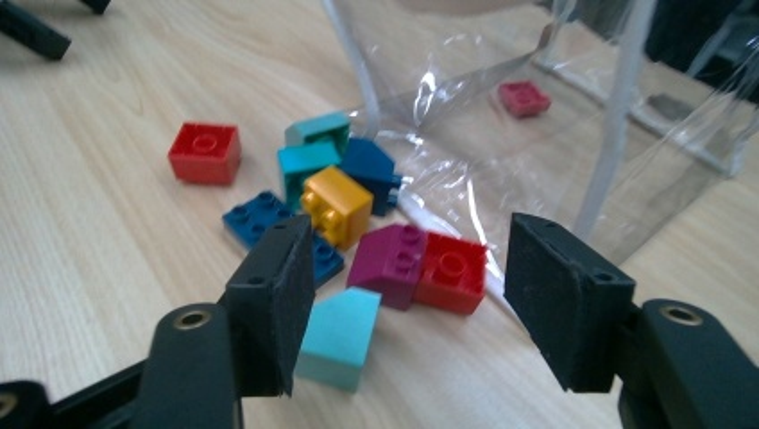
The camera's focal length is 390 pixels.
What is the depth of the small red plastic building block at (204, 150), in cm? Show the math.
Actual size ≈ 3.6 cm
Opposite edges: (204, 124), (204, 183)
Size in the image = 183 - 124 = 59 px
Depth = focal length × actual size / size in the image = 390 × 3.6 / 59 = 23.8 cm
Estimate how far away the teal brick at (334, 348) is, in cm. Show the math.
Actual size ≈ 4.2 cm
Opposite edges: (324, 383), (352, 287)
Size in the image = √((352 - 324)² + (383 - 287)²) = 100 px
Depth = focal length × actual size / size in the image = 390 × 4.2 / 100 = 16.4 cm
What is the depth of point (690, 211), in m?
0.270
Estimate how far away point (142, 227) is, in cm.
20.6
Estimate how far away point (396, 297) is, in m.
0.185
